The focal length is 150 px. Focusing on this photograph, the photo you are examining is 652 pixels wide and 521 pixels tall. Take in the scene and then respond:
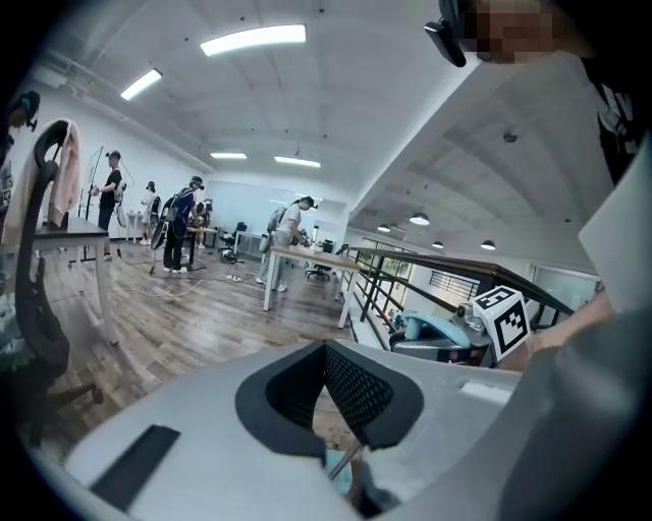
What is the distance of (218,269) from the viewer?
2702 millimetres

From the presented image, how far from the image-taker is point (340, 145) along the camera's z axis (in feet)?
11.61

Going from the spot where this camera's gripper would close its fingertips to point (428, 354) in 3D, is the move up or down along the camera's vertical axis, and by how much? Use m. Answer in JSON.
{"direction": "down", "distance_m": 0.064}

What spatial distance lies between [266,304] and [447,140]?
4.38m

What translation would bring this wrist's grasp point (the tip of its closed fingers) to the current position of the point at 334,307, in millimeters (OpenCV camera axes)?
(144, 666, 2220)

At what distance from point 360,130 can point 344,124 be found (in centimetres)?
37.7

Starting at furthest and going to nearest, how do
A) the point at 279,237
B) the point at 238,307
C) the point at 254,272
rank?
the point at 254,272, the point at 279,237, the point at 238,307

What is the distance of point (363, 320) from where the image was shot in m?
1.82

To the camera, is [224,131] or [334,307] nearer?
[334,307]

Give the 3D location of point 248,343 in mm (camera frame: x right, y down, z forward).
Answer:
(-636, 681, 1114)

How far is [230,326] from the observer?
1254 mm

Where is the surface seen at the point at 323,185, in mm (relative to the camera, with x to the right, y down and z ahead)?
(-45, -2479, 4707)

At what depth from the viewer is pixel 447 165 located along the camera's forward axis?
281.5 centimetres

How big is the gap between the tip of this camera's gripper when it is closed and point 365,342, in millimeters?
1559

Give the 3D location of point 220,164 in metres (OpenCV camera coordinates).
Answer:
(-3.846, -3.607, 4.485)

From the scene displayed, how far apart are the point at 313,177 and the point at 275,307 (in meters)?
4.37

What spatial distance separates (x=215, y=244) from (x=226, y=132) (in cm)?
369.1

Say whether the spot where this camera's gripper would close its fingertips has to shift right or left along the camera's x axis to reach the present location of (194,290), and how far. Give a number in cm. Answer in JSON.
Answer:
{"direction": "left", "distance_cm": 169.2}

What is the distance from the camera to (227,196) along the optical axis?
15.337ft

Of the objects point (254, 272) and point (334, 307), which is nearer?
point (334, 307)

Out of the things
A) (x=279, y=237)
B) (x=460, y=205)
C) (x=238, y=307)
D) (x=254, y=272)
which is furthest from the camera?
(x=460, y=205)

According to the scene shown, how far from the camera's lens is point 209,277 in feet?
7.17

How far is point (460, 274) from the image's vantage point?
1.964 feet

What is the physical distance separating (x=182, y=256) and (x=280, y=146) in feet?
13.47

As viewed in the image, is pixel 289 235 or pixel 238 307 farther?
pixel 289 235

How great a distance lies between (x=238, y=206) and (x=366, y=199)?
164.00 inches

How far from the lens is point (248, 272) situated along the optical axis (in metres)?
3.02
